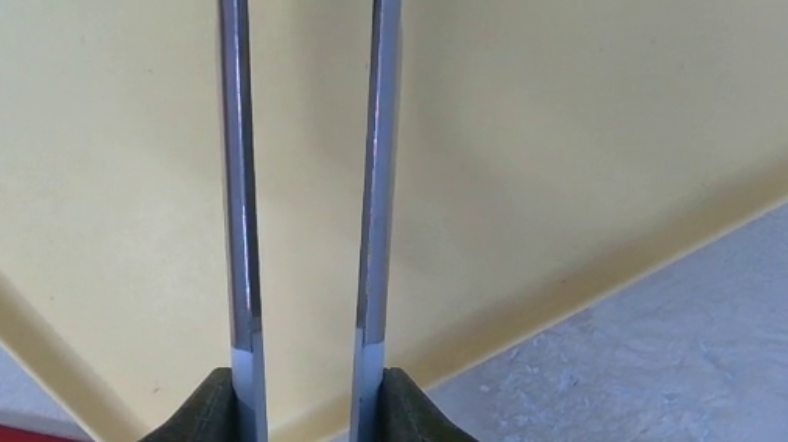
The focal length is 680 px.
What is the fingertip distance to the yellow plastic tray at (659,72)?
Around 127 mm to the yellow plastic tray at (659,72).
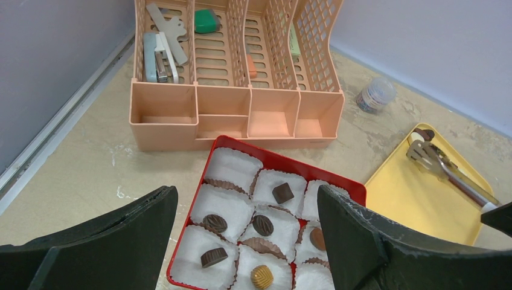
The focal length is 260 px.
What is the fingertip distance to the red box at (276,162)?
Around 260 mm to the red box at (276,162).
